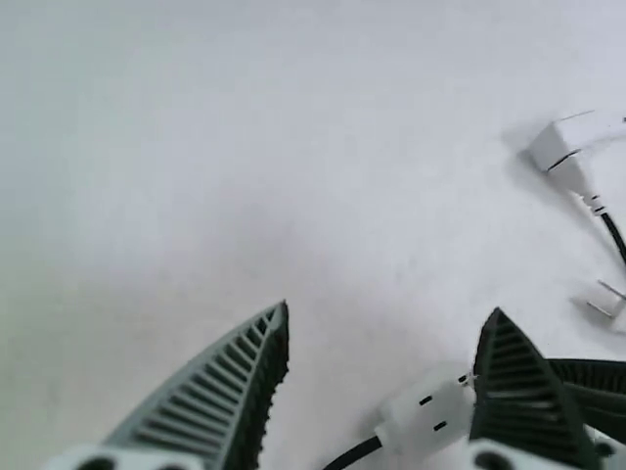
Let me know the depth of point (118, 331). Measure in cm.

22.3 centimetres.

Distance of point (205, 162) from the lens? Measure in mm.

267 millimetres.

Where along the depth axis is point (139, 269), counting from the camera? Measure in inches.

9.3 inches.

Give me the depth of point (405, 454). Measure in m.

0.205 metres.

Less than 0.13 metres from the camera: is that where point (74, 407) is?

No.

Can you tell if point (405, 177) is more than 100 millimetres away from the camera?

Yes.

